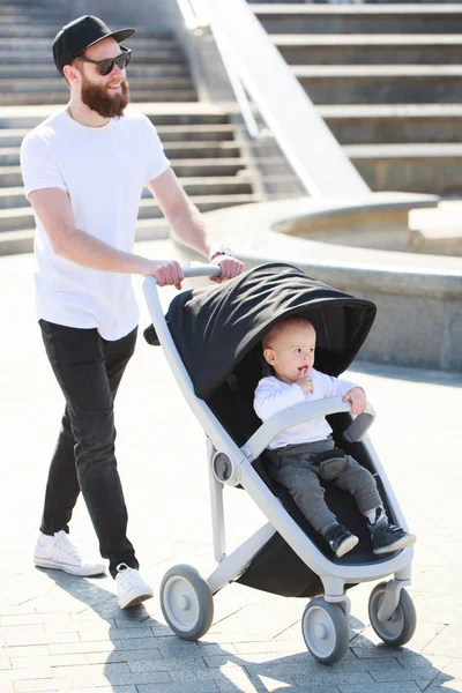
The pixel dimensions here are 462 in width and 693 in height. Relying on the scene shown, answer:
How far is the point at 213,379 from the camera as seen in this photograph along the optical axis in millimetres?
6202

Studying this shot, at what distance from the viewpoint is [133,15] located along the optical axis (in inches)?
1236

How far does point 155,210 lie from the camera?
902 inches

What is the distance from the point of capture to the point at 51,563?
744 cm

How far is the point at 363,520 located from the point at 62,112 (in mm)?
1782

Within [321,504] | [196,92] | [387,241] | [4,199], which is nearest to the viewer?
[321,504]

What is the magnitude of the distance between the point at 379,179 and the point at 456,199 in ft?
3.12

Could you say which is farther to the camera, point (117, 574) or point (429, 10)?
point (429, 10)

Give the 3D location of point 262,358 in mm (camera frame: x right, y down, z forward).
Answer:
(101, 39, 6554)

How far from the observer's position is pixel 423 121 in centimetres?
2556

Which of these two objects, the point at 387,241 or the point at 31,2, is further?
the point at 31,2

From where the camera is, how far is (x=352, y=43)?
27.1m

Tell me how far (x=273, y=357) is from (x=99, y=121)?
1.12m

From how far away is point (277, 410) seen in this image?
6.16 metres

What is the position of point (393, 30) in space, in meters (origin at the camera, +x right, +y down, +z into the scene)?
(2.25, -4.39, 28.57)

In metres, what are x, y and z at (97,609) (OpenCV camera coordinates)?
(-0.45, 0.88, 6.90)

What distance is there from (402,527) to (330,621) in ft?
1.43

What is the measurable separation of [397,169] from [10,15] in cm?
826

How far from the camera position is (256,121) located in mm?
22768

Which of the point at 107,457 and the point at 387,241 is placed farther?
the point at 387,241

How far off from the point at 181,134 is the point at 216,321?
61.2ft

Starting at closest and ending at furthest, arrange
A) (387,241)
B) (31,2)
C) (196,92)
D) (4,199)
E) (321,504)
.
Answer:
(321,504), (387,241), (4,199), (196,92), (31,2)

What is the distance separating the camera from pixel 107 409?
6.90 metres
